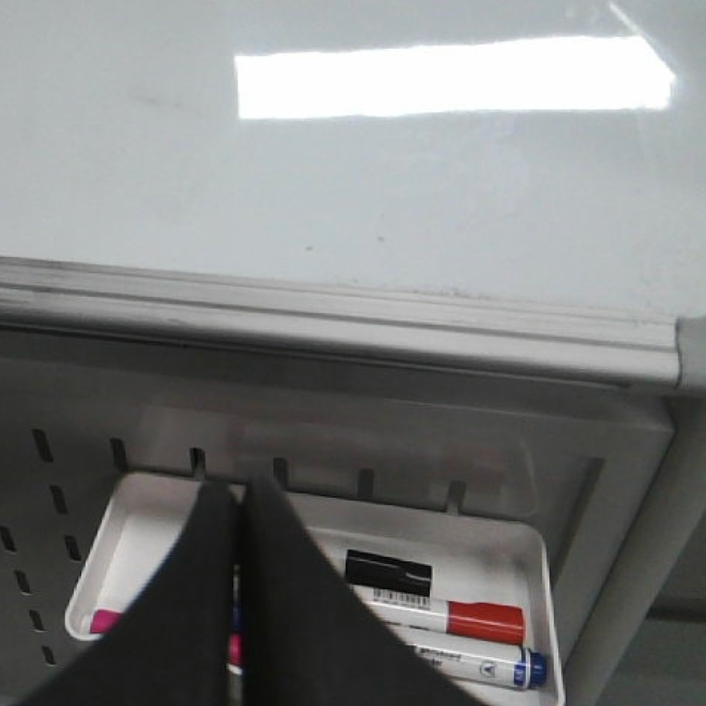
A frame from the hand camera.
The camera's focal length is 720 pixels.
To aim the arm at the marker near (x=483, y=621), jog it 10.1cm right and 15.1cm down.
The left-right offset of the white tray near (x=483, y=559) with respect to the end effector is 11.1cm right.
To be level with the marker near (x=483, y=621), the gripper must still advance 14.7cm.
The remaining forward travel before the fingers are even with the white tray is 17.8cm.
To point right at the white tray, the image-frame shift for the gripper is down.
